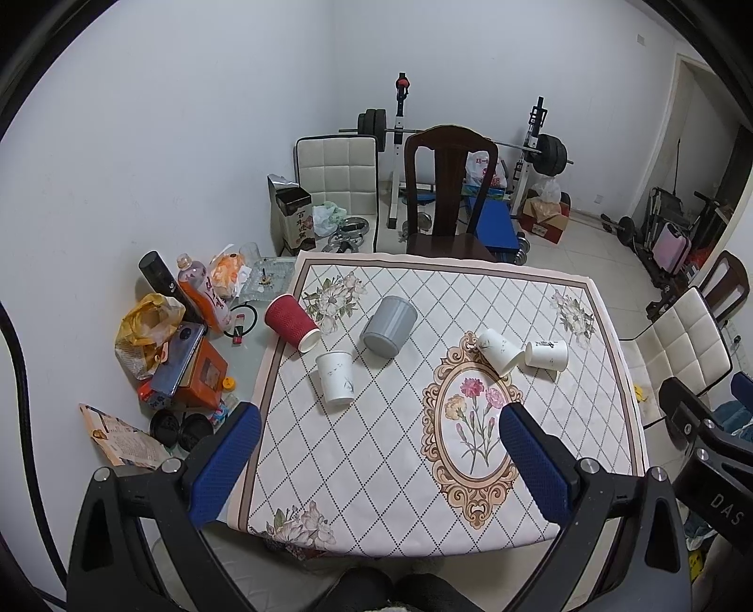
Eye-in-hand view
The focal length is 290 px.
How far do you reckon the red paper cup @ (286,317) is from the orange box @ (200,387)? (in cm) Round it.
About 23 centimetres

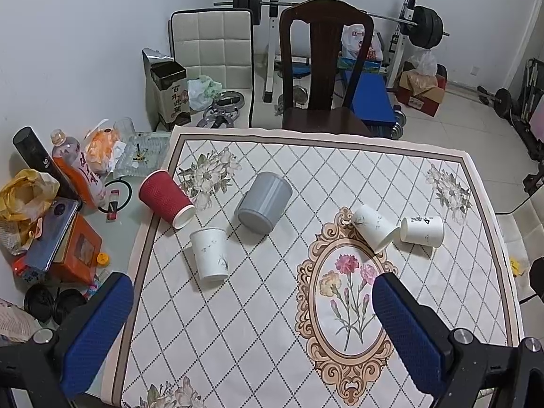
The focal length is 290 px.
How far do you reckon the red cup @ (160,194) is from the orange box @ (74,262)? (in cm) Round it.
About 22 centimetres

